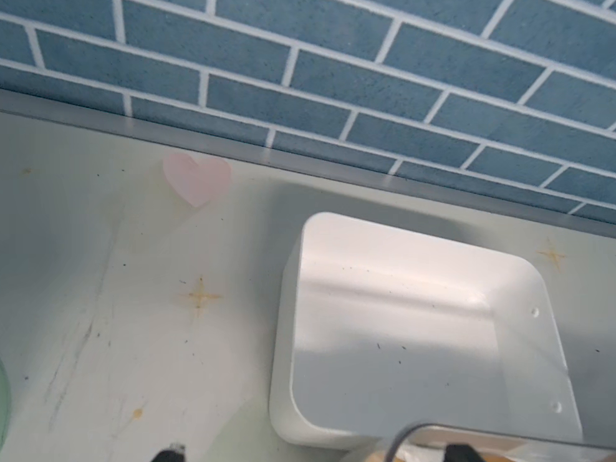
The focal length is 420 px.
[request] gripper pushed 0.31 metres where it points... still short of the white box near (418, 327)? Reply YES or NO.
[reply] NO.
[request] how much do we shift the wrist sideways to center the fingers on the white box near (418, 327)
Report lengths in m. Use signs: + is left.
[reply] -0.079
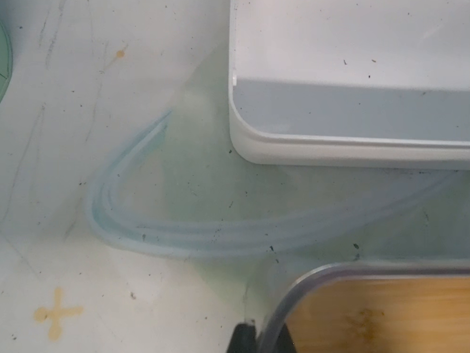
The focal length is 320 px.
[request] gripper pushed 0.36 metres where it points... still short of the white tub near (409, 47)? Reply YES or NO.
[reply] NO.
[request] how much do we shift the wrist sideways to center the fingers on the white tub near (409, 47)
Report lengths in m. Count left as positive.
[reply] -0.103
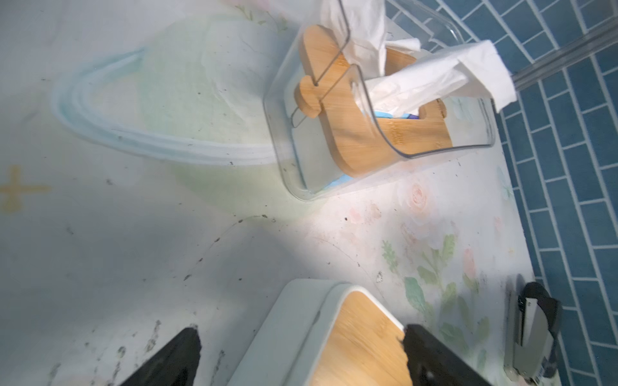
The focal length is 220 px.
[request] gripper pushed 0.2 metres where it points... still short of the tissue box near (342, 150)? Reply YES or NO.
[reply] NO.
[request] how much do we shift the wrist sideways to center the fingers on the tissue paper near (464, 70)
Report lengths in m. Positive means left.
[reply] -0.106
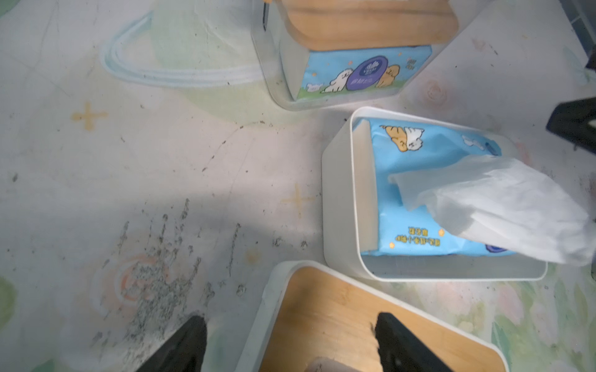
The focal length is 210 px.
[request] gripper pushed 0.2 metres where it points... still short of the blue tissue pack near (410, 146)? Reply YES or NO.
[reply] NO.
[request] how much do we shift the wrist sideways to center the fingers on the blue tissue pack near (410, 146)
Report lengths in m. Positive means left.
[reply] -0.091
